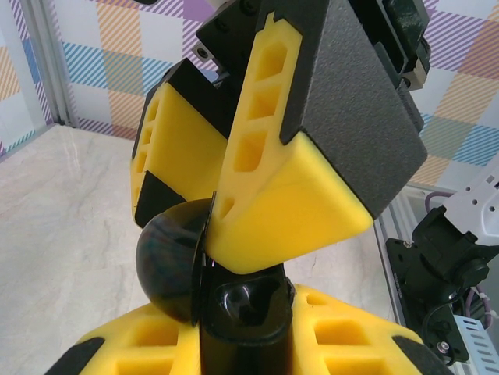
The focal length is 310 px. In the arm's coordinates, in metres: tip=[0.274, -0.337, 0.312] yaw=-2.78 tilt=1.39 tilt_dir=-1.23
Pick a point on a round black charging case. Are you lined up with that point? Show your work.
Round black charging case: at (234, 316)
Where the gripper would land, going straight down: (247, 304)
Gap right in the picture ≈ -0.006 m
Gap up in the picture ≈ -0.016 m
Picture right, in the arm's axes = (cos(yaw), sin(yaw)) = (cos(-2.78), sin(-2.78)) = (-0.935, -0.354)
Picture up, in the arm's axes = (-sin(yaw), cos(yaw)) = (0.354, -0.935)
Move = gap right × picture right + gap up × picture up = -0.006 × (-0.935, -0.354) + (-0.016) × (0.354, -0.935) = (0.000, 0.017) m
Target = tip + move = (0.274, -0.337) + (0.000, 0.017) = (0.274, -0.320) m
Distance to move = √(0.000² + 0.017²) = 0.017 m
Lined up (within 0.02 m)? 0.017 < 0.02, so yes
